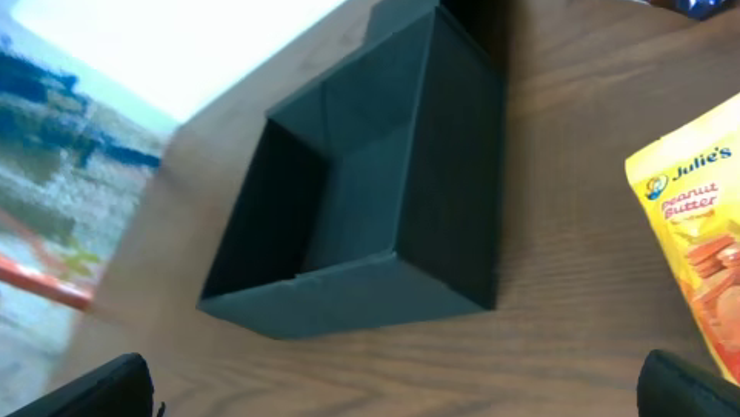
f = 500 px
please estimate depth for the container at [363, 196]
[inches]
16.4 inches.
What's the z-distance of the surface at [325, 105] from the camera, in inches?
16.4 inches.
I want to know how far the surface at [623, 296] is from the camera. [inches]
8.7 inches.
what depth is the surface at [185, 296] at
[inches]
23.5 inches.
